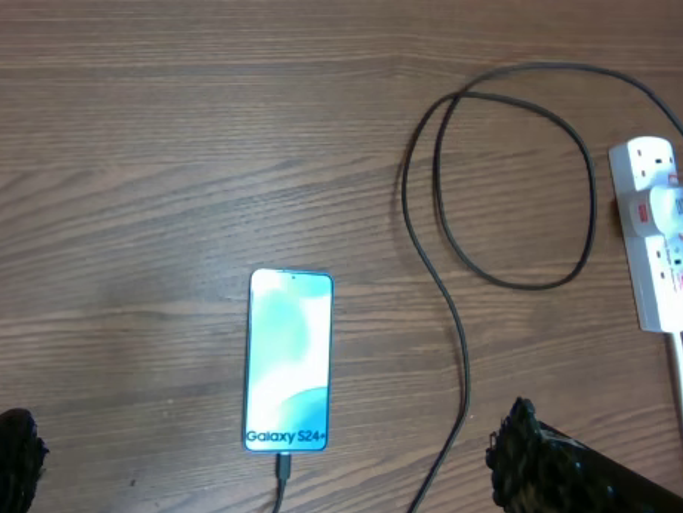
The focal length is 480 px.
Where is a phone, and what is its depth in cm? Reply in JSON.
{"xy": [291, 294], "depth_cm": 43.2}
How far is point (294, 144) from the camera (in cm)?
45.3
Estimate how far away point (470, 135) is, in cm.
49.3
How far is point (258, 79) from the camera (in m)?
0.451
